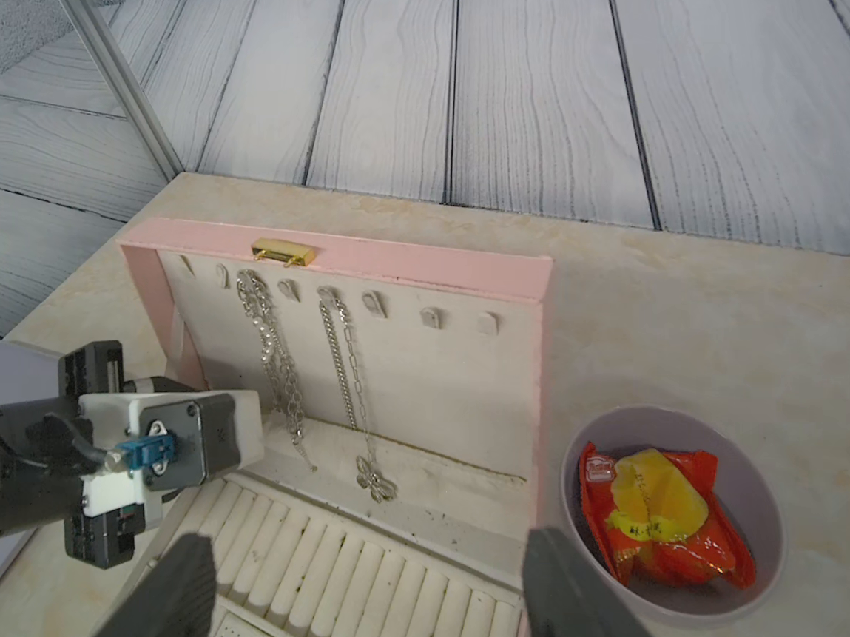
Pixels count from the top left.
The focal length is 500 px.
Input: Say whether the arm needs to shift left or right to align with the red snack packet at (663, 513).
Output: right
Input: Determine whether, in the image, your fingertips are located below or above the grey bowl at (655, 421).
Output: Below
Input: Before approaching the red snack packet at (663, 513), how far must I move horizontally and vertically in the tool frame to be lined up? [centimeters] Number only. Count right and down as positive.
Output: (17.5, 17.2)
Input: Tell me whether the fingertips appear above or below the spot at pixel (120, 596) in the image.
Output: Above
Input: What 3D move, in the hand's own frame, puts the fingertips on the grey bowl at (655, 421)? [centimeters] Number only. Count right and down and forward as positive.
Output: (18.6, 14.6, 18.2)
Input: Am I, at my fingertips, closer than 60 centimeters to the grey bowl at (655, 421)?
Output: Yep
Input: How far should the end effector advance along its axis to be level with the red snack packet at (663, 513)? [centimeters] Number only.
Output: 13.8
